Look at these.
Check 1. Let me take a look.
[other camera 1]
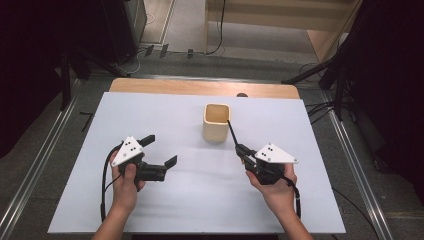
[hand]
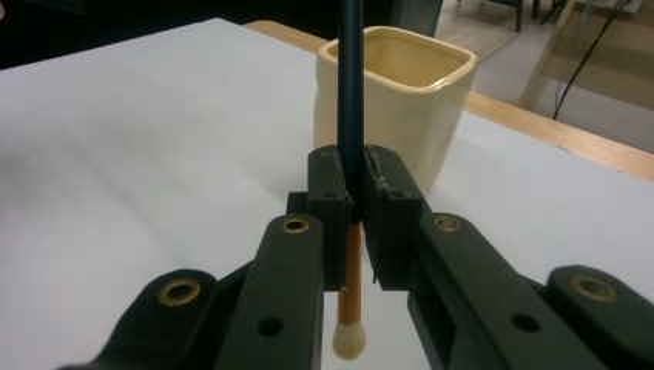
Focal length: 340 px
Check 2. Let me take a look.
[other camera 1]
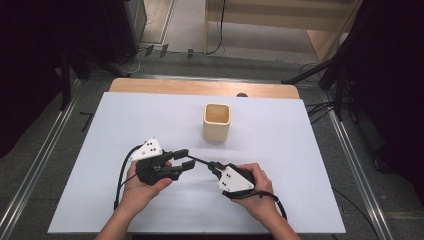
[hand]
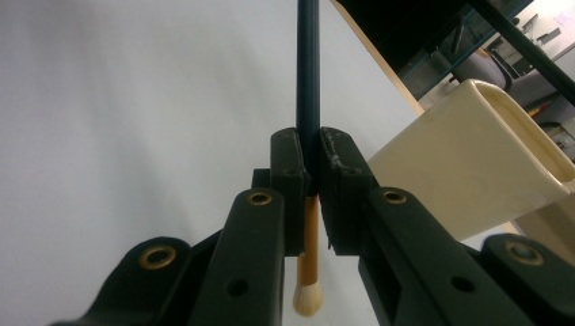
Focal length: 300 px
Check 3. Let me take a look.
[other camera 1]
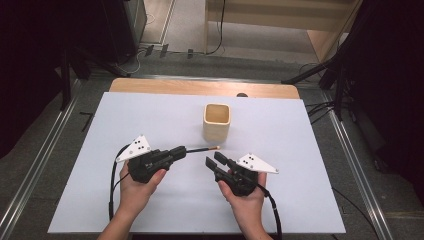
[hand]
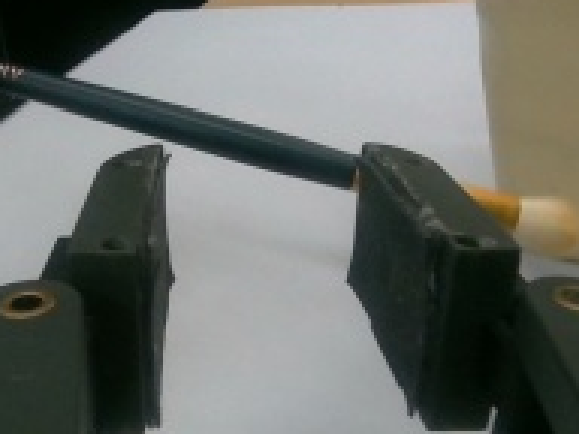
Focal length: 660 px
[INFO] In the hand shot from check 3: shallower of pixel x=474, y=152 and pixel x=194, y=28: pixel x=474, y=152
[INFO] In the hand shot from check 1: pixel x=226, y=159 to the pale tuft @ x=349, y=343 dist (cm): 23.4
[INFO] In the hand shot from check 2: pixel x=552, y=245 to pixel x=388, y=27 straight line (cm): 113.0
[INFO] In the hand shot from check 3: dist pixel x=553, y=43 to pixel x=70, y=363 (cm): 16.9
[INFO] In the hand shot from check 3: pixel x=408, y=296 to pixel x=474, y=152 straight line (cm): 23.3
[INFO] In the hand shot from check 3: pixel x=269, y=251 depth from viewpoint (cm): 29.5
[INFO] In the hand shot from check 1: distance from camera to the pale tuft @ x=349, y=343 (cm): 10.1
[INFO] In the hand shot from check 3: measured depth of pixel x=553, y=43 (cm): 18.8
